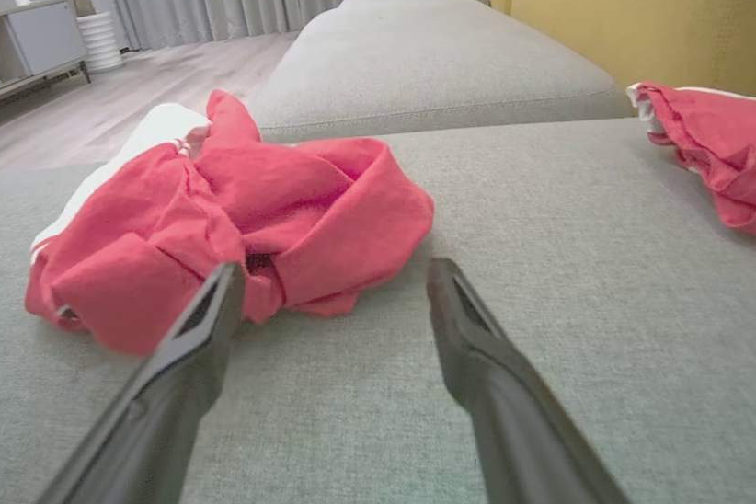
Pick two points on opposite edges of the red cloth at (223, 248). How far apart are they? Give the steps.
Actual size ≈ 15.1 cm
Endpoints: (105, 345), (358, 139)
Size in the image = √((358 − 105)² + (345 − 139)²) = 326 px
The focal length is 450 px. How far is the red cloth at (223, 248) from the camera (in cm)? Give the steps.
Distance = focal length × actual size ÷ size in the image = 450 × 15.1 ÷ 326 = 20.8 cm
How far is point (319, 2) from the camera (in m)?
3.479
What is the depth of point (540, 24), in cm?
108.4
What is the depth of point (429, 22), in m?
0.937
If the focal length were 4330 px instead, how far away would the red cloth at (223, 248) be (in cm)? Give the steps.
Distance = focal length × actual size ÷ size in the image = 4330 × 15.1 ÷ 326 = 200.6 cm
